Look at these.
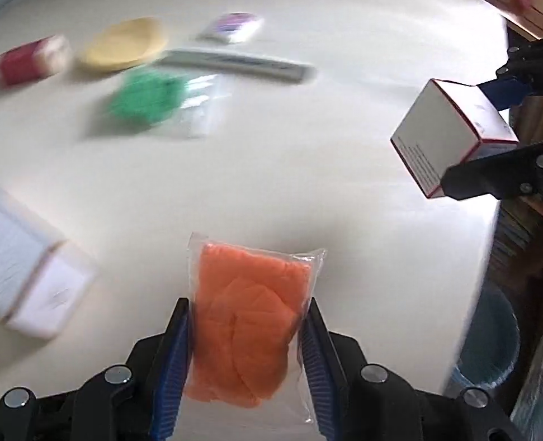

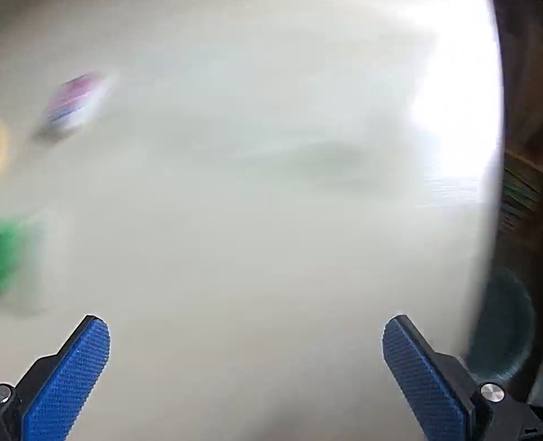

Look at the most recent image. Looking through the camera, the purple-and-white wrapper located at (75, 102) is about 0.201 meters away.
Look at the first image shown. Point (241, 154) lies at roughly 0.220 meters from the camera.
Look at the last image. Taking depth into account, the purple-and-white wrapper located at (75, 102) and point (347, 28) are 0.199 meters apart.
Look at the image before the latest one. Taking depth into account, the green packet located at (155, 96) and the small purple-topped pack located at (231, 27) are 0.115 meters apart.
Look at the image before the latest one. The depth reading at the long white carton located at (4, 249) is 0.130 meters.
